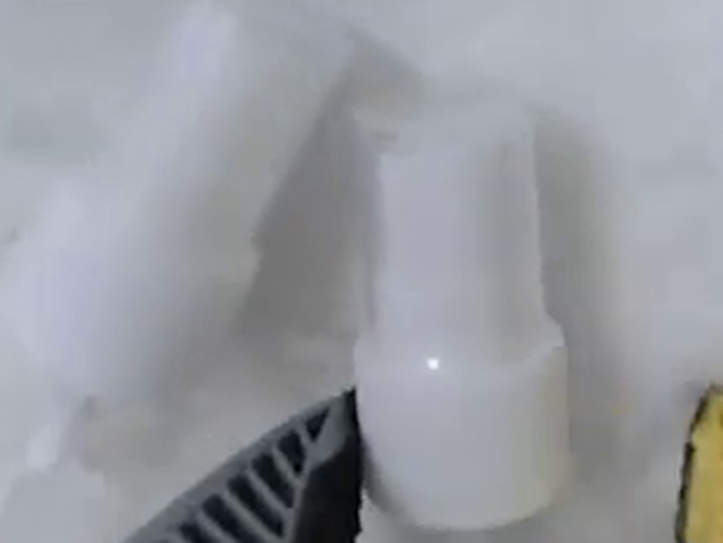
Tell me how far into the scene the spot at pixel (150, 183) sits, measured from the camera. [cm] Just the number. 11.6
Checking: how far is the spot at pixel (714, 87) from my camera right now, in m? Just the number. 0.110
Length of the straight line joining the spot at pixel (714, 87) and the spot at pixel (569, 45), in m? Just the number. 0.016
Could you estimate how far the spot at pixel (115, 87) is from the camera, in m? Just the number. 0.117
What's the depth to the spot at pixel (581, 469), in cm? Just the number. 13.2
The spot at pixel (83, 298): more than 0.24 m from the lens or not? Nope
